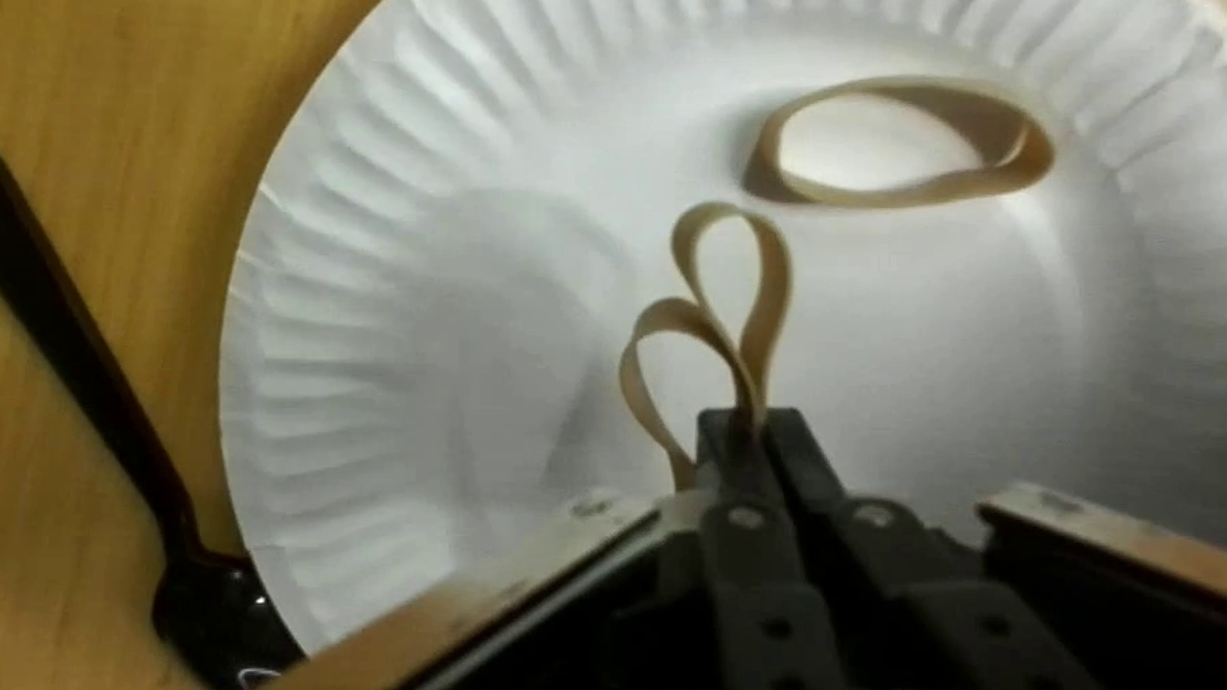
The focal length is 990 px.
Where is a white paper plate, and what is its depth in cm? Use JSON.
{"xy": [1058, 335], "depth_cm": 21.3}
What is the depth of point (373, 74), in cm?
18.7
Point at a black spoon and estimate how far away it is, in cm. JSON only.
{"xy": [213, 615], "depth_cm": 22.8}
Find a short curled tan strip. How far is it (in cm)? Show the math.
Location: (999, 128)
Edges: (757, 143), (1050, 143)
Size in the image = 1050 − 757 = 293 px
Actual size ≈ 5.8 cm
Depth = focal length × actual size / size in the image = 990 × 5.8 / 293 = 19.6 cm
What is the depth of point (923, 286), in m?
0.210
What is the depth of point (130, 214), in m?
0.205
